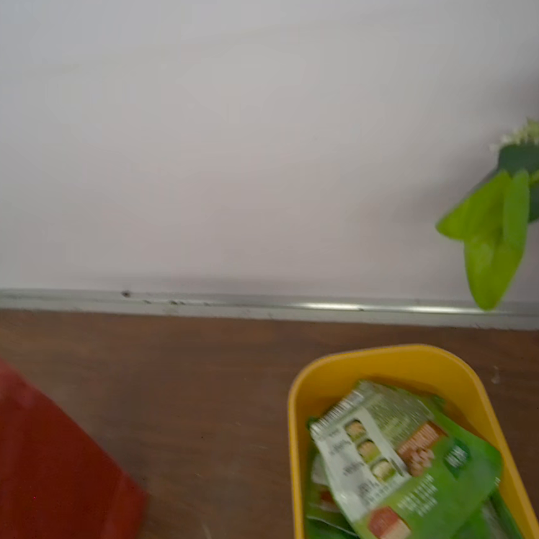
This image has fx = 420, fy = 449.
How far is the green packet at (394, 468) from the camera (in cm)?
34.0
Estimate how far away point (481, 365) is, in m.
0.429
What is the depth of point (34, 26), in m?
0.351
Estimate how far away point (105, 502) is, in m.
0.331
